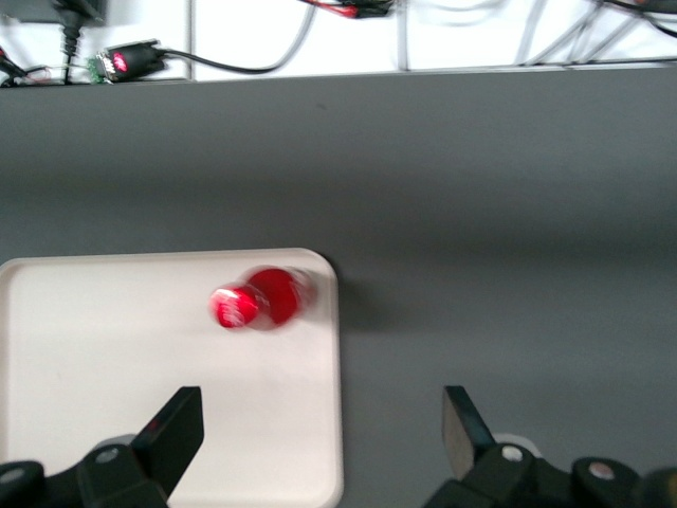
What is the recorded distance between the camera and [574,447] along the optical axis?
0.401 meters

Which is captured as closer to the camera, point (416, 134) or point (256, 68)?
point (416, 134)

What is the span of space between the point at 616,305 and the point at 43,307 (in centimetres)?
60.7

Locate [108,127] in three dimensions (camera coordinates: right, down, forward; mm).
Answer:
(-263, -142, 452)

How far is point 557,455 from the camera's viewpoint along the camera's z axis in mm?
402

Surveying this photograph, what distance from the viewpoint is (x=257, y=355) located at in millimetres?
426

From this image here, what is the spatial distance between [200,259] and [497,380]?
333 mm

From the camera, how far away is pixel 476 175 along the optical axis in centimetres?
42.2

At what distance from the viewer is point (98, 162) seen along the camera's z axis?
0.450 metres

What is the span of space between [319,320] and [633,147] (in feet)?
1.203

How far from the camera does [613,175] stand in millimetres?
413

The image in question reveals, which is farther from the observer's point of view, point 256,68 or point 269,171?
point 256,68

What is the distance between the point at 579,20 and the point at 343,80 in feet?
0.894

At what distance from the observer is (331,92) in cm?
43.7

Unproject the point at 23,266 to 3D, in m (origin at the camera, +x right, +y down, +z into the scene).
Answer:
(-0.357, 0.013, 0.451)

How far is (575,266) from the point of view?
1.347 feet

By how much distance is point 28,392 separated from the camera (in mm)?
442

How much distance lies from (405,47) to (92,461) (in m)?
0.483

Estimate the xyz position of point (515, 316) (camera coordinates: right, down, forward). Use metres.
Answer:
(0.175, 0.063, 0.412)

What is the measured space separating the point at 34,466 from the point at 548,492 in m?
0.117
